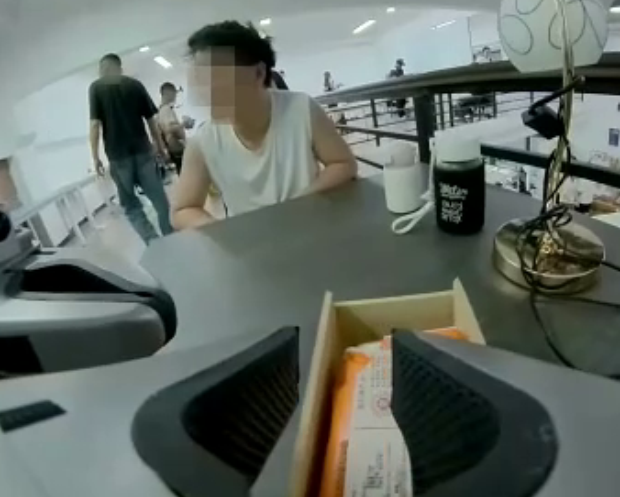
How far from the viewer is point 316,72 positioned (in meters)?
4.152

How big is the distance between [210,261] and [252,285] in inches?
5.73

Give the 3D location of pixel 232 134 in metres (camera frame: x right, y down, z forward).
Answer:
(-0.230, -0.320, 0.744)

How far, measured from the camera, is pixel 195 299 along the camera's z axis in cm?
42.1

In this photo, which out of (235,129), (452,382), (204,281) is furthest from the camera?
(235,129)

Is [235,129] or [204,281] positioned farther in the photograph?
[235,129]

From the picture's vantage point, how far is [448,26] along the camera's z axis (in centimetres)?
363.3

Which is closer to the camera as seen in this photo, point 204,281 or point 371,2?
point 204,281

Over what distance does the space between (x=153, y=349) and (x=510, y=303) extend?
0.328 meters

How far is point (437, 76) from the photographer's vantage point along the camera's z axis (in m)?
0.662

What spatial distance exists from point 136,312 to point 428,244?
15.53 inches

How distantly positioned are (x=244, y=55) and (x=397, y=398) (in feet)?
2.419

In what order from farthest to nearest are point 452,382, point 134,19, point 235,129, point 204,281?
point 134,19 → point 235,129 → point 204,281 → point 452,382

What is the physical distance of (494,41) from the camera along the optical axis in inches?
134.56

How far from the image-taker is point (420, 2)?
2.575 meters

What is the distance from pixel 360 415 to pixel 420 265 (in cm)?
25.3

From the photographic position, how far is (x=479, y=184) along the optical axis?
1.170 feet

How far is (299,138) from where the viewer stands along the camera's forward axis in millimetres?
762

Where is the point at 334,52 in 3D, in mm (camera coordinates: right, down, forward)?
(366, -3329, 3980)

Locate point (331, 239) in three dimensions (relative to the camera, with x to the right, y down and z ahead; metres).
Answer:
(0.038, -0.016, 0.498)

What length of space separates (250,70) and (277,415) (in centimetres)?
73.0

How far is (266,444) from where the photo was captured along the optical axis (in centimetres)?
9.3

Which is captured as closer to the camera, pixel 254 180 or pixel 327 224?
pixel 327 224
